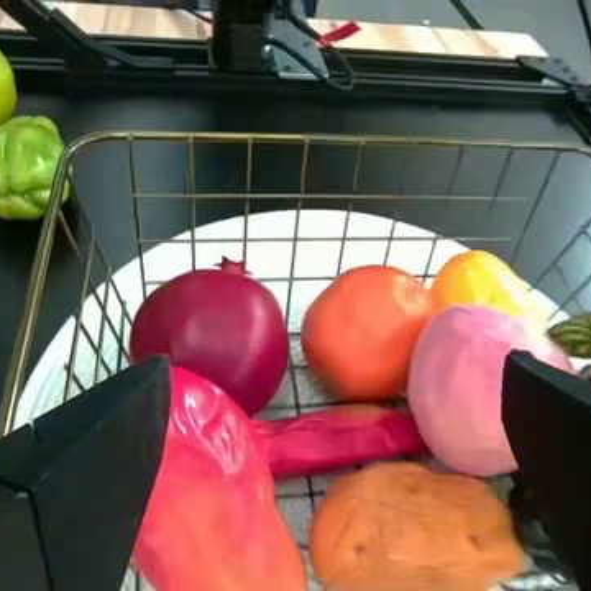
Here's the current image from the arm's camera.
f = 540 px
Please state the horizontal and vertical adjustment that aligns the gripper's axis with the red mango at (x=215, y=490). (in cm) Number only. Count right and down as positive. (-4, +8)
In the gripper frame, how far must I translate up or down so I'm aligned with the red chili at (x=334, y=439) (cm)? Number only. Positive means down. +11
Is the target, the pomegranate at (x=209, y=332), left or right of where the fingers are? left
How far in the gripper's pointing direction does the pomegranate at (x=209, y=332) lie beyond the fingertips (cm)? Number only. 13
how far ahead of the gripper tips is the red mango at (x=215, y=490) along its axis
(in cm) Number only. 6
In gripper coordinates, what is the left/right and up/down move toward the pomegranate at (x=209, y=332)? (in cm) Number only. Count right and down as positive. (-5, +5)
